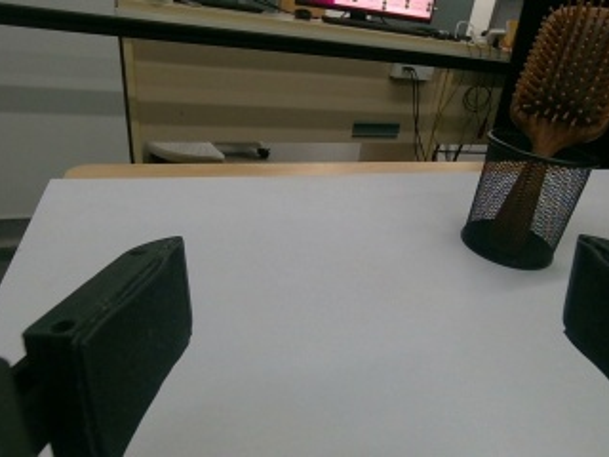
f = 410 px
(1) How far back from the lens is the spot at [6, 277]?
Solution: 269 mm or so.
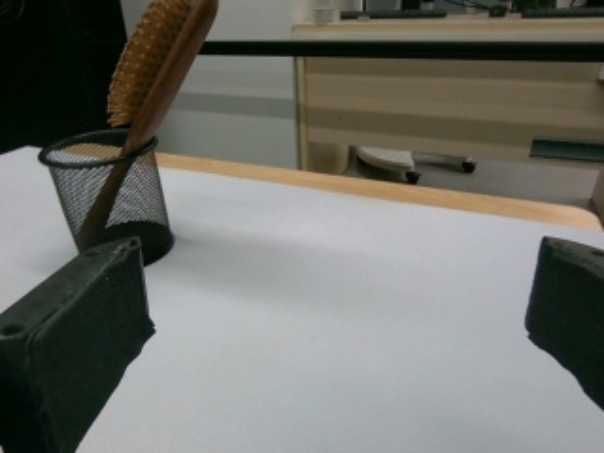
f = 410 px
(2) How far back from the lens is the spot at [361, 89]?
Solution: 1442 mm or so.
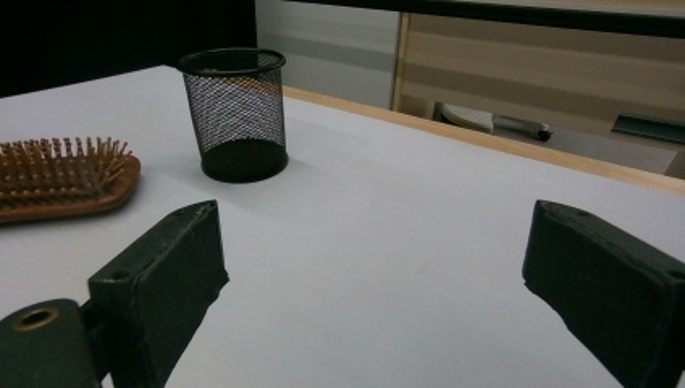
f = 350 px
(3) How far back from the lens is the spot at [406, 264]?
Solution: 232 mm or so.
